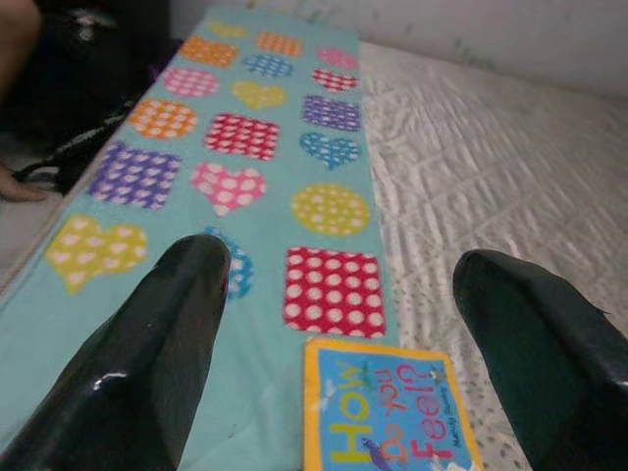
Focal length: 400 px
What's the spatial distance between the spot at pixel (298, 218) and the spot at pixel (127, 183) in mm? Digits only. 274
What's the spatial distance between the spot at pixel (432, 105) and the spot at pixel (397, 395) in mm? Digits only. 864
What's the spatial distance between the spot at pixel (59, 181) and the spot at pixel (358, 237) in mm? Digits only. 950
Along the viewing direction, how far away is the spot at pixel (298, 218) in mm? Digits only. 645
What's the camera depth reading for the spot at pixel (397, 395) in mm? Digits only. 445
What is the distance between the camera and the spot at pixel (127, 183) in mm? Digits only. 622
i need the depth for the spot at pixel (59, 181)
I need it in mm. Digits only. 1128
